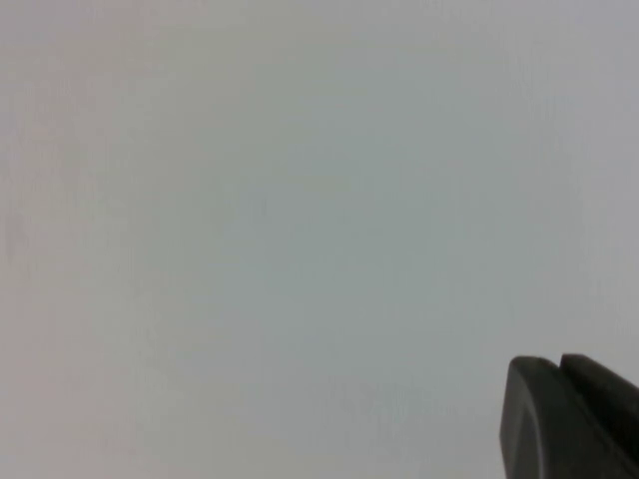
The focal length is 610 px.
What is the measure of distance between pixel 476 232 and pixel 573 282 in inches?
2.64

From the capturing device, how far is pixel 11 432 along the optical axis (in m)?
0.445

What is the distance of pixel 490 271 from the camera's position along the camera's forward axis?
0.388 meters

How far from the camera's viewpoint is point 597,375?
10.3 cm

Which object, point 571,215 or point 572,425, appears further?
point 571,215

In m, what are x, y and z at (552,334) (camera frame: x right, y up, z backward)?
(0.146, -0.056, -0.386)

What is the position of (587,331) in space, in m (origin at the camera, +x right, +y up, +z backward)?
(0.167, -0.054, -0.384)

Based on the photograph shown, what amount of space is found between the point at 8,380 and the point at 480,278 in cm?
34.0

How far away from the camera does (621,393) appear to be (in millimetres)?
96

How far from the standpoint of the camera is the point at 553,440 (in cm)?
8.2

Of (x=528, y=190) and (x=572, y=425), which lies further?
(x=528, y=190)

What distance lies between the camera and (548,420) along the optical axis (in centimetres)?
8.8

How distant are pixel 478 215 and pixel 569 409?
0.306 m

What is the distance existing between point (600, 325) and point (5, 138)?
41.4 cm

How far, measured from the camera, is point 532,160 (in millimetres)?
379

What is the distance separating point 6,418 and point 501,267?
36.5 centimetres

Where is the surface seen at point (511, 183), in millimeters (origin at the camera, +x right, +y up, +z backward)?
(119, 40, -382)

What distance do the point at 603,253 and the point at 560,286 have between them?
32 mm

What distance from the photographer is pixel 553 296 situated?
38.4 centimetres

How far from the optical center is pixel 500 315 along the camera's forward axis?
0.389 meters

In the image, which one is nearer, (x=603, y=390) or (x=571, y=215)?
(x=603, y=390)
